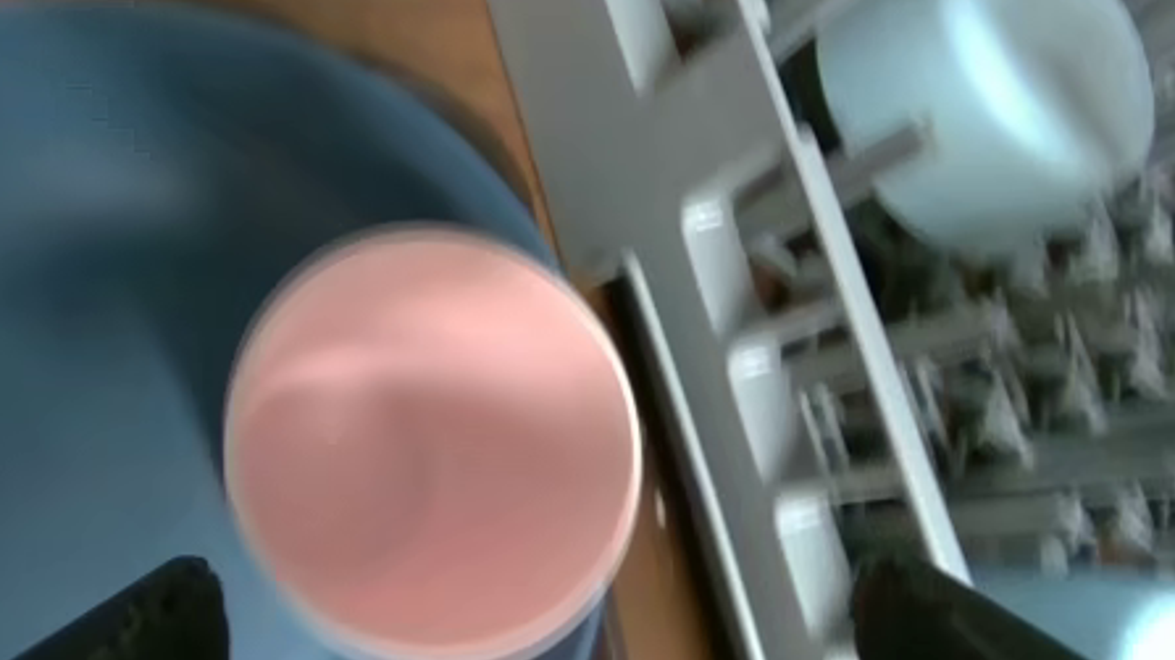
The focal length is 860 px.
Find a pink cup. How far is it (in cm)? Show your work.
Position in the image: (432, 424)
Edge pixels: (227, 454), (640, 454)
Span in pixels = 640 - 227 = 413 px
Physical span: about 7.6 cm
Depth = focal length * physical span / span in pixels = 860 * 7.6 / 413 = 15.8 cm
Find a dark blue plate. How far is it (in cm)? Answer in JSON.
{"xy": [17, 190], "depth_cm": 20.1}
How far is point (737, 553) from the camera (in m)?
0.229
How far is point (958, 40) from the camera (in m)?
0.252
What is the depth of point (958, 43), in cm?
25.2
